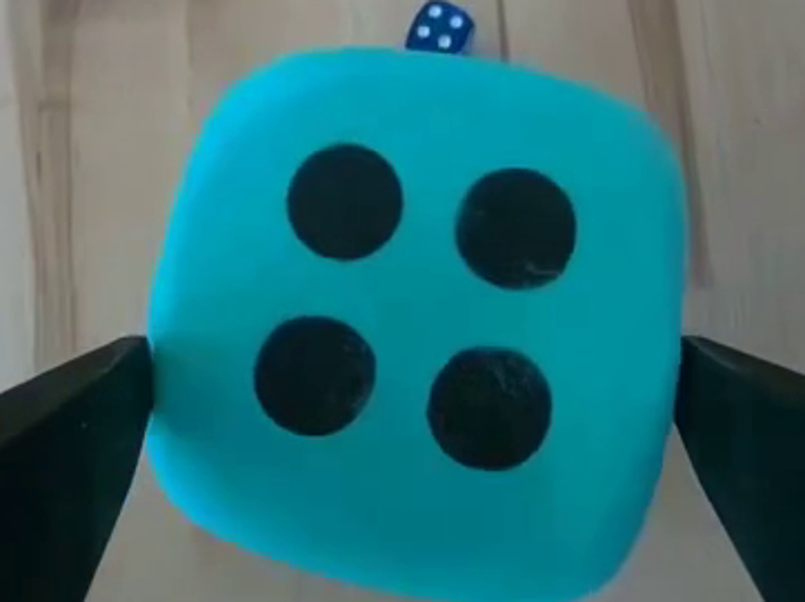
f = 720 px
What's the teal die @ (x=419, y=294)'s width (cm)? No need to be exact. 7 centimeters
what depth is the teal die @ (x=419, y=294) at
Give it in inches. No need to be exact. 4 inches
